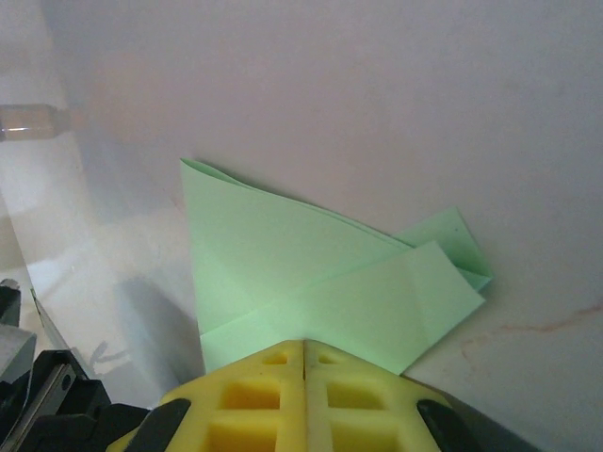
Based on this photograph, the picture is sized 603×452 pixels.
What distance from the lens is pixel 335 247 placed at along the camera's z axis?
0.08 m

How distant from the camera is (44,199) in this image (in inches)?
12.14

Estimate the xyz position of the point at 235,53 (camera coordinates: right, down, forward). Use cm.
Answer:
(-1.5, -4.0, 8.4)

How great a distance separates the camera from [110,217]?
0.612 feet

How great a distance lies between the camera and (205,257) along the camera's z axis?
115 mm

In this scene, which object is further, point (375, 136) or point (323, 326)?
point (323, 326)

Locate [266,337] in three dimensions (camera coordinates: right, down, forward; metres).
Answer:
(-0.010, 0.032, 0.106)

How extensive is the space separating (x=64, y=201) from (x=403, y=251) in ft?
0.86

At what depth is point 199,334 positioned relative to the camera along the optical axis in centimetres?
14.6

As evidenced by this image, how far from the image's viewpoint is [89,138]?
0.18 meters

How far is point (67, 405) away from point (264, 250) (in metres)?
0.13

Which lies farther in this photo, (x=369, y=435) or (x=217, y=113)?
(x=217, y=113)

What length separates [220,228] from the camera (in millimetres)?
104

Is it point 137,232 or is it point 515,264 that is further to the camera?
point 137,232

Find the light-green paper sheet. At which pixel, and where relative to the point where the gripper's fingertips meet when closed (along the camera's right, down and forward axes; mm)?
[283,268], offset (-5, -23, -3)

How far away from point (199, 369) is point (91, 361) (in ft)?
0.94

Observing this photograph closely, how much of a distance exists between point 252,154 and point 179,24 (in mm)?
42

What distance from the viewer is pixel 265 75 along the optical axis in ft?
0.26
